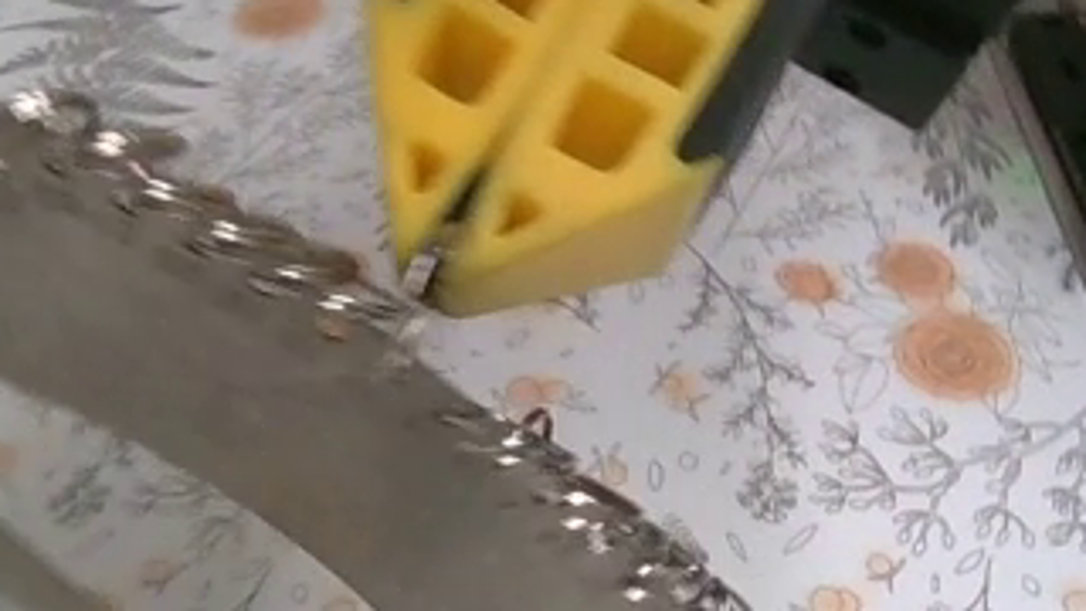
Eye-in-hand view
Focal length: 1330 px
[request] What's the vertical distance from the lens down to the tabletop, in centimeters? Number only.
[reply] 31.1
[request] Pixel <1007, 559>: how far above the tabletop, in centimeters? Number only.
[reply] 0.0
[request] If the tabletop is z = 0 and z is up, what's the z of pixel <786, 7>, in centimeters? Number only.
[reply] 22.5
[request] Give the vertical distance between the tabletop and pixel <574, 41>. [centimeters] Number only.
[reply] 22.1
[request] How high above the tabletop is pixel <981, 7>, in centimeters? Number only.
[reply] 20.8
